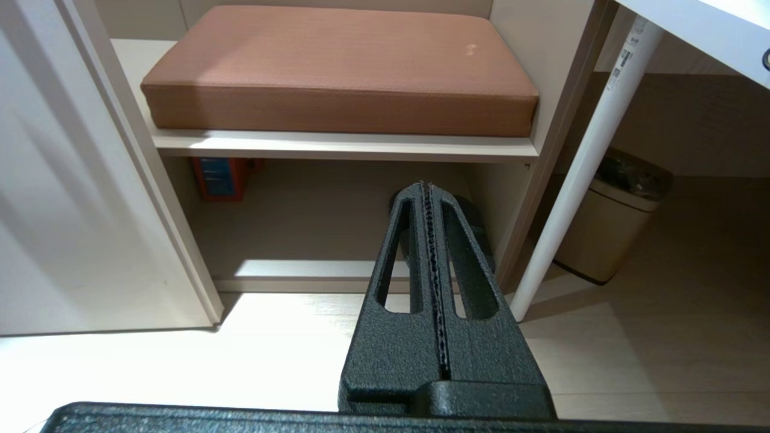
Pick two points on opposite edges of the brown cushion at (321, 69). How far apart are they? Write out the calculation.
Real size ~ 67.7 cm
Edge pixels: (155, 65), (525, 74)
Apparent size = sqrt((525 - 155)**2 + (74 - 65)**2) = 370 px
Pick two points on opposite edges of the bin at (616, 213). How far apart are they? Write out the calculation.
Real size ~ 33.3 cm
Edge pixels: (584, 278), (643, 160)
Apparent size = sqrt((643 - 584)**2 + (278 - 160)**2) = 132 px
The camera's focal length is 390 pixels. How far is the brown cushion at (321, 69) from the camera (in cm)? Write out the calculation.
Distance = focal length * real size / apparent size = 390 * 67.7 / 370 = 71.4 cm
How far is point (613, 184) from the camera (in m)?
0.868
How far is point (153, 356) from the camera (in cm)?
84.3
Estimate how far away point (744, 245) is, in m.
1.168
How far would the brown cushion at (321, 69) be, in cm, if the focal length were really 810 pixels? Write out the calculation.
Distance = focal length * real size / apparent size = 810 * 67.7 / 370 = 148.2 cm
